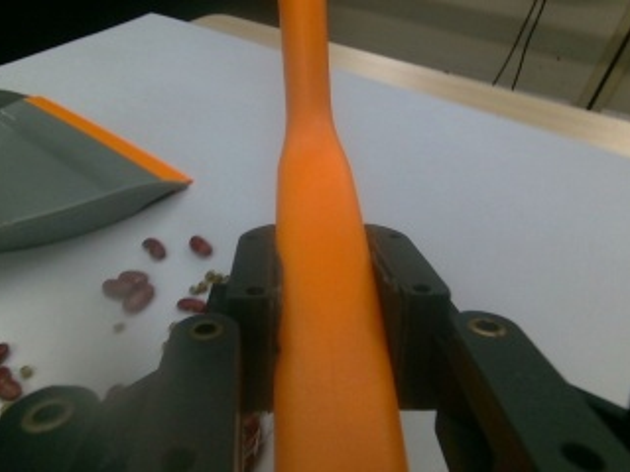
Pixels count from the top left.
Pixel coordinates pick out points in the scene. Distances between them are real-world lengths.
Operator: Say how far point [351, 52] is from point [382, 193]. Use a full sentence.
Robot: The actual distance between point [351, 52] and point [382, 193] is close to 26.6 cm.
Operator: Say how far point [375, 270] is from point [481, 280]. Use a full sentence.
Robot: The actual distance between point [375, 270] and point [481, 280] is close to 14.0 cm.
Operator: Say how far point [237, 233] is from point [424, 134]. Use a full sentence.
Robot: The actual distance between point [237, 233] and point [424, 134] is close to 15.9 cm.
